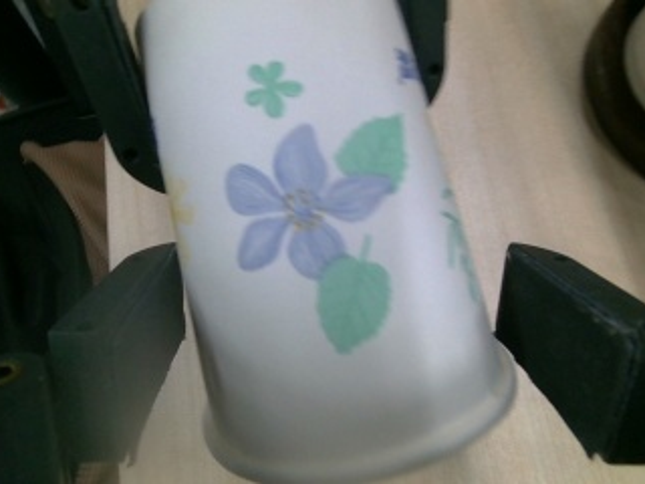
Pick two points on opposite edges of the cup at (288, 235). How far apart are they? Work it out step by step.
Actual size ≈ 4.7 cm
Endpoints: (182, 253), (455, 207)
Apparent size = √((455 − 182)² + (253 − 207)²) = 277 px
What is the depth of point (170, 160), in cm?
7.6
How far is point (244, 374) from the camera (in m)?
0.07
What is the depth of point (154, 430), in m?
0.16
